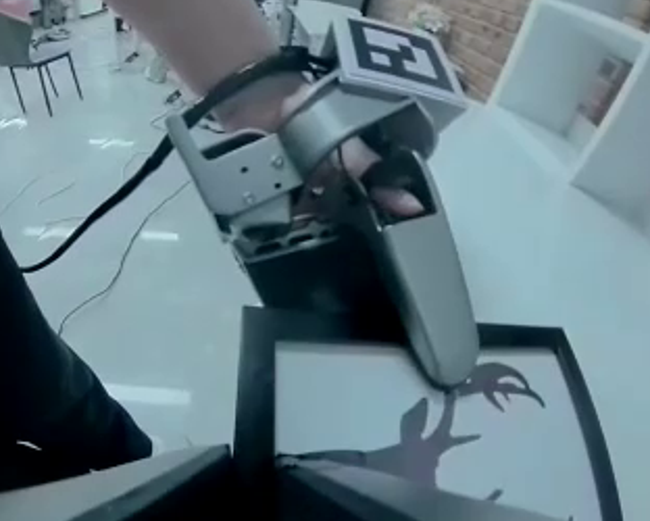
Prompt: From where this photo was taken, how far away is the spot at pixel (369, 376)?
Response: 14.1 centimetres.

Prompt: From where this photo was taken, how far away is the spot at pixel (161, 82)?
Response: 225.2 centimetres.

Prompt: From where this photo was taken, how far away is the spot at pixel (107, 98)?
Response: 192.3 centimetres.

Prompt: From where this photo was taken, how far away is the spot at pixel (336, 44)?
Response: 13.9 centimetres.

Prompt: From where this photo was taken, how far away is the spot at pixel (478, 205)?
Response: 30.5 centimetres.

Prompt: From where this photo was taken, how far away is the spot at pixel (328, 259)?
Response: 15.7 centimetres.

